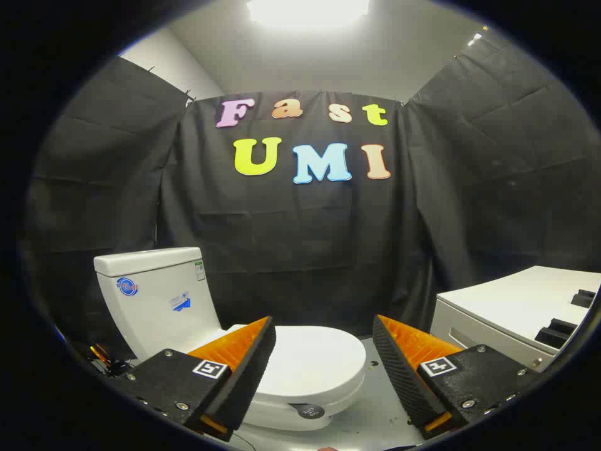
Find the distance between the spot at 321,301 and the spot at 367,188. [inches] Roughly 33.8 inches in a straight line.
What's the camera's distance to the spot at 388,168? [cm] Approximately 127.6 centimetres.
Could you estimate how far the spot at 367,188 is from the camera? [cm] I'd estimate 125.1 centimetres.
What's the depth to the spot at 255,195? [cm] It's roughly 127.0 centimetres from the lens.
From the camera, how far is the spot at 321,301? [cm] Approximately 112.6 centimetres.
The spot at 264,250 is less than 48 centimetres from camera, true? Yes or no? no
